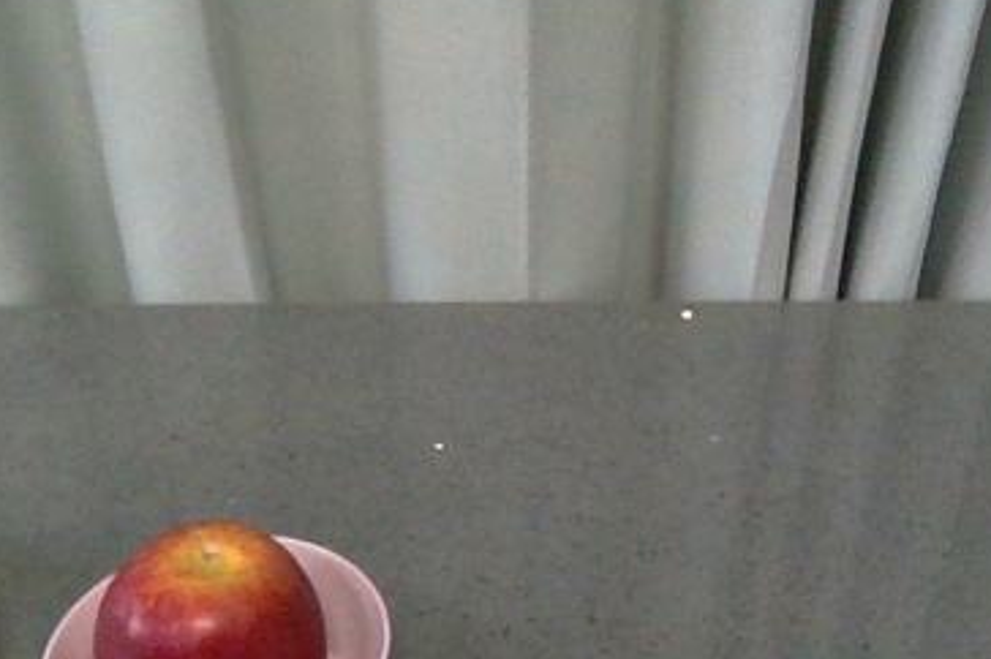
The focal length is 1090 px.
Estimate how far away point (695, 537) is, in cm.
50.0
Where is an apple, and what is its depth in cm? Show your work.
Position in the image: (210, 654)
Edge pixels: (93, 641), (325, 641)
Size in the image = 325 - 93 = 232 px
Physical size ≈ 7.6 cm
Distance from the camera = focal length · physical size / size in the image = 1090 · 7.6 / 232 = 35.7 cm
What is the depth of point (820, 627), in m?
0.448
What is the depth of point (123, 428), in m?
0.589
